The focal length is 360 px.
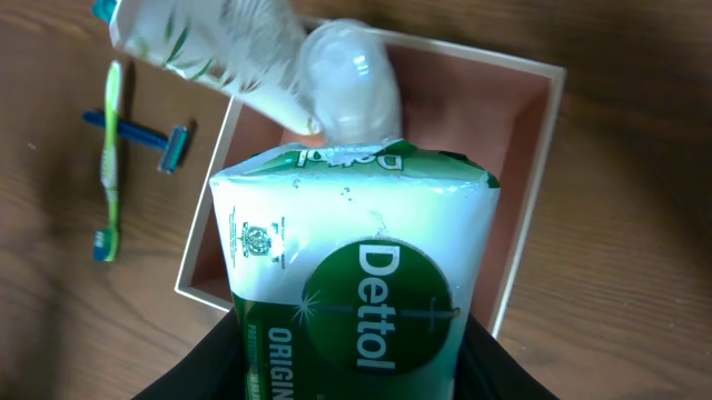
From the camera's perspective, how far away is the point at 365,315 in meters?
0.07

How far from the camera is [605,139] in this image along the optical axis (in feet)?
0.91

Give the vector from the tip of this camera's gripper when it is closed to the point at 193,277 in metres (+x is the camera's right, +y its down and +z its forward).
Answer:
(-0.103, 0.016, 0.137)

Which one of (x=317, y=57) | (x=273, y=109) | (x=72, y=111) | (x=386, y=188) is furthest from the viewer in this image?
(x=72, y=111)

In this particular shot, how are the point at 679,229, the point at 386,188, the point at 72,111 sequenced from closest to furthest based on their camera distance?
the point at 386,188 → the point at 679,229 → the point at 72,111

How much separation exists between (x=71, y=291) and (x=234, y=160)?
240 mm

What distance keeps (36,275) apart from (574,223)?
0.49 m

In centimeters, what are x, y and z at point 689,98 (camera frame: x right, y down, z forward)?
(25.4, -7.6, 27.0)

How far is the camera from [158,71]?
0.34 meters

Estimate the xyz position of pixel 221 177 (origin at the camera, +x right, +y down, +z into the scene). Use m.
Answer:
(-0.025, -0.004, 0.069)

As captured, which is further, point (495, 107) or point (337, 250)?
point (495, 107)

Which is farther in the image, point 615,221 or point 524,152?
point 615,221

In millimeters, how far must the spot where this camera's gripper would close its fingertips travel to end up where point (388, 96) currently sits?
124

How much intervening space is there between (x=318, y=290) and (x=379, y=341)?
1.5 cm

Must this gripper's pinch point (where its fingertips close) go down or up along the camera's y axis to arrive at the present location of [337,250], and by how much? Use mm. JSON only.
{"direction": "up", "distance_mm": 25}

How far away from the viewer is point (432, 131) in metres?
0.30

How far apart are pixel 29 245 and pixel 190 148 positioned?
0.19m

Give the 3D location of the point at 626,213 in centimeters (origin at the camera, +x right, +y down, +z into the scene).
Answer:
(20.8, 1.2, 27.1)

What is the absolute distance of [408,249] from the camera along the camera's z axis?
65mm

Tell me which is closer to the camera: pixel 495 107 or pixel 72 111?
pixel 495 107

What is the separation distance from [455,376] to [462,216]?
3.7 cm

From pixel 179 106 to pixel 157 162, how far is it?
57mm

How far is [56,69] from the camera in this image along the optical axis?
14.29 inches

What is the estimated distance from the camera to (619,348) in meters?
0.27

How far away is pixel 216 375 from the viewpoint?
0.06 m

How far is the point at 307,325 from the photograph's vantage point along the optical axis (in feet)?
0.23

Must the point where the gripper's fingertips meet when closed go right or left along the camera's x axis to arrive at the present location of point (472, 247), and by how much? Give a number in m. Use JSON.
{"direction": "right", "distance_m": 0.022}
